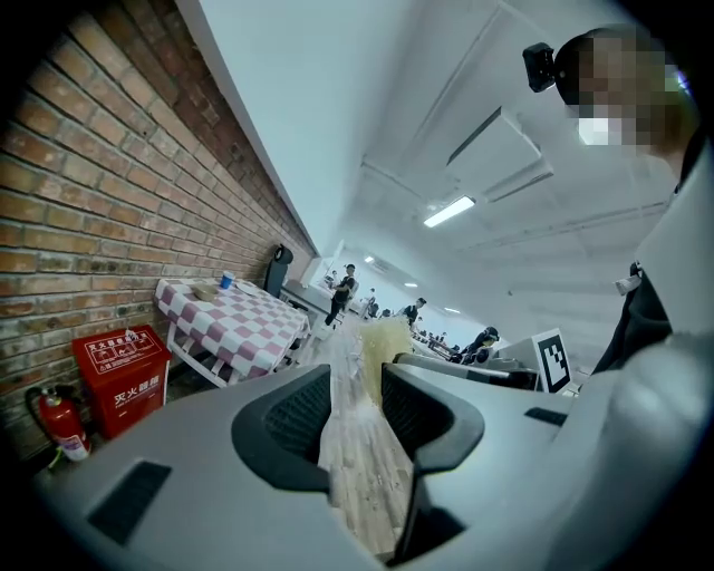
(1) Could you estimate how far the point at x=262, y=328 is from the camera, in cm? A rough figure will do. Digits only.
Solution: 72
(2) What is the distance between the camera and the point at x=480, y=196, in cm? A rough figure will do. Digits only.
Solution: 168
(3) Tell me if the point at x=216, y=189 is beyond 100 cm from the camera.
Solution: No
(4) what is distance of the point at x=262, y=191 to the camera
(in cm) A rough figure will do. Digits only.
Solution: 90
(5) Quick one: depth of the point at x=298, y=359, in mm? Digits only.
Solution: 2075
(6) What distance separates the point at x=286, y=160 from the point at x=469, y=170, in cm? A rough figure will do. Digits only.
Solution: 186
